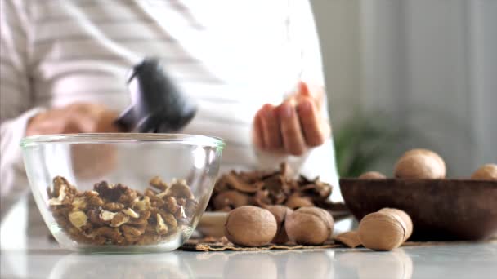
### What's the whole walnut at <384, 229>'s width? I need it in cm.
That'd be about 3.1 centimeters.

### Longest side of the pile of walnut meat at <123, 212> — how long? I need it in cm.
Estimated 10.8 centimeters.

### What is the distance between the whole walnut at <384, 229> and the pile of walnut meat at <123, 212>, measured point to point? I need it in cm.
Straight line: 19.8 centimeters.

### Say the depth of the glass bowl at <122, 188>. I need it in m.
About 0.754 meters.

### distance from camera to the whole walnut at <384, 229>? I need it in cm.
It's 77.3 centimeters away.

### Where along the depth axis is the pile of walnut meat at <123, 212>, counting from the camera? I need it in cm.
It's roughly 74.8 centimeters from the lens.

